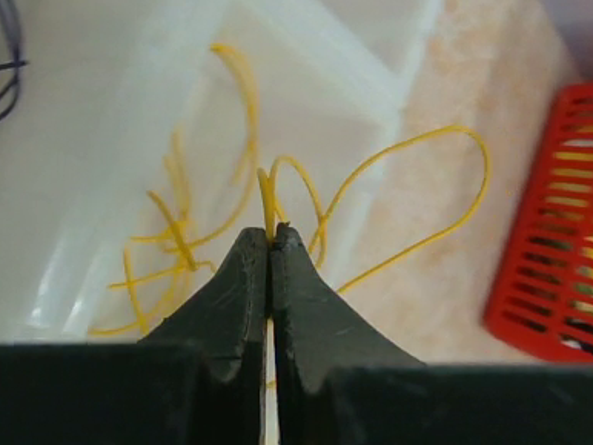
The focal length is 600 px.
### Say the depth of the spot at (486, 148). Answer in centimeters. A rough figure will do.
Roughly 51 cm from the viewpoint.

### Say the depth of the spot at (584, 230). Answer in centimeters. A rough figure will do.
Roughly 53 cm from the viewpoint.

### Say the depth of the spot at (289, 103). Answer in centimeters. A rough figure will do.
Roughly 26 cm from the viewpoint.

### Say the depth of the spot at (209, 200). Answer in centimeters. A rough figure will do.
Roughly 29 cm from the viewpoint.

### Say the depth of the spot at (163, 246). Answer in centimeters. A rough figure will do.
Roughly 27 cm from the viewpoint.

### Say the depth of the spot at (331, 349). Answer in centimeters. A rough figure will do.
Roughly 8 cm from the viewpoint.

